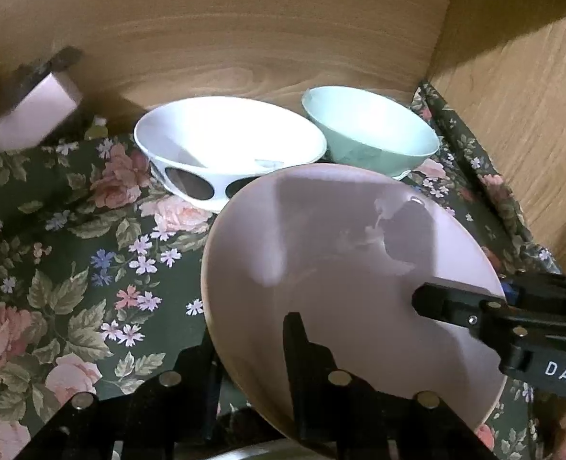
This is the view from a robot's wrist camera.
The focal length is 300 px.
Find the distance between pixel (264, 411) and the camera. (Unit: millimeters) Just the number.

76

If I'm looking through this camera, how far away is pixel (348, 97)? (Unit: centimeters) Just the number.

31.1

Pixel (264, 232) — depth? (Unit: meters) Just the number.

0.147

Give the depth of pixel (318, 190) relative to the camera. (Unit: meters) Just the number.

0.166

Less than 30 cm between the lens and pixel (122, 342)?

yep

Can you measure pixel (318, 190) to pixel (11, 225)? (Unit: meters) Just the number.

0.198

